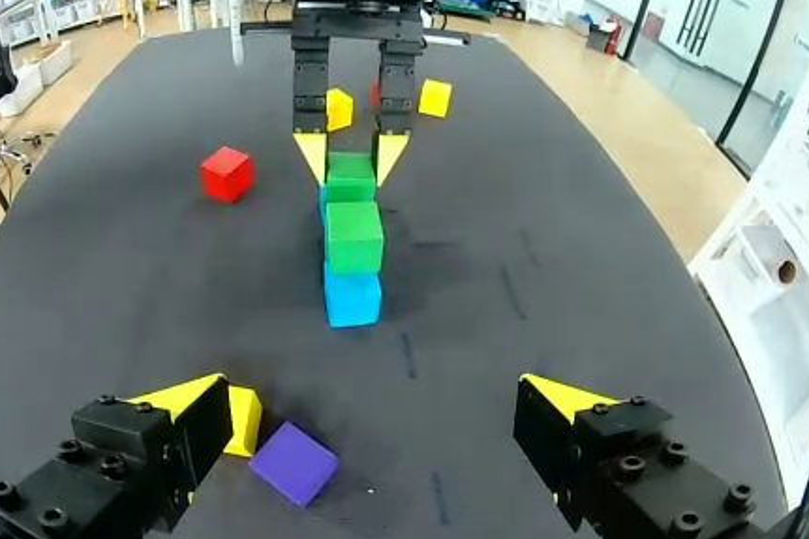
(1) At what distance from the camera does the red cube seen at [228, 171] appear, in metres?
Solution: 0.283 meters
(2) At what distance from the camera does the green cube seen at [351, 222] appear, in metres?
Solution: 0.219 meters
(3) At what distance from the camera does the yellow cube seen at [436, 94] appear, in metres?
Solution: 0.413 meters
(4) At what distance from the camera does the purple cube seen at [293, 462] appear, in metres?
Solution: 0.154 meters
